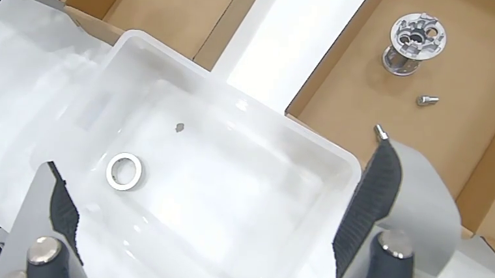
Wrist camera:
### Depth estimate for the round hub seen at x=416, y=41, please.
34.1 centimetres.

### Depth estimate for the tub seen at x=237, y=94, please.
33.3 centimetres.

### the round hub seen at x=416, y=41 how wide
5.4 centimetres.

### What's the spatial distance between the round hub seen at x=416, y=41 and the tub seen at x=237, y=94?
21.0 centimetres.

